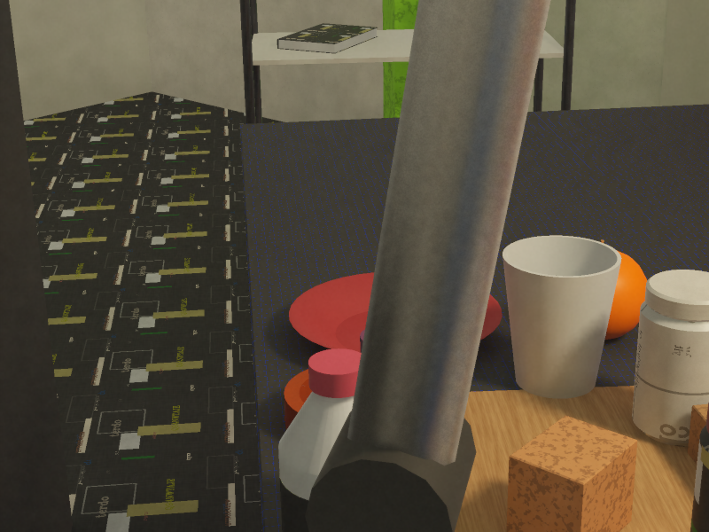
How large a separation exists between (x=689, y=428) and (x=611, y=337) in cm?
17.2

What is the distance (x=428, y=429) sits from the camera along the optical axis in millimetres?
468

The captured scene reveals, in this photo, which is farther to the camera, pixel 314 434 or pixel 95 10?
pixel 95 10

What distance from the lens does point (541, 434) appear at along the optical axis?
0.73 meters

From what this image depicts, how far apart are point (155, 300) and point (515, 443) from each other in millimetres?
1979

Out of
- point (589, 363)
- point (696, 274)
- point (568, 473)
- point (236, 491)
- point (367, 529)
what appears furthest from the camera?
point (236, 491)

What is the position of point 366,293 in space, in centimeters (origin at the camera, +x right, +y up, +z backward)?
(1.1, -2.5, -106.1)

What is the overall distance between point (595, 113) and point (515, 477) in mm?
1067

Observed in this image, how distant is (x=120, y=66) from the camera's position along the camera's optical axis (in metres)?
4.55

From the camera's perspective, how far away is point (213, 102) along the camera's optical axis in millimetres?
4448

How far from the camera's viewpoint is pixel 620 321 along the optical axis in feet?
3.15

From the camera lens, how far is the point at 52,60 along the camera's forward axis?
4.32 metres

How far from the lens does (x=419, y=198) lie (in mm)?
432

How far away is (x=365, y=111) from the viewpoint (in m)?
3.93

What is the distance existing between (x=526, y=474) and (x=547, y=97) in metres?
2.82

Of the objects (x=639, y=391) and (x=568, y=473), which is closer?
(x=568, y=473)

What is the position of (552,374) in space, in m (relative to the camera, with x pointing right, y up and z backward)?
(0.147, -0.081, -0.889)
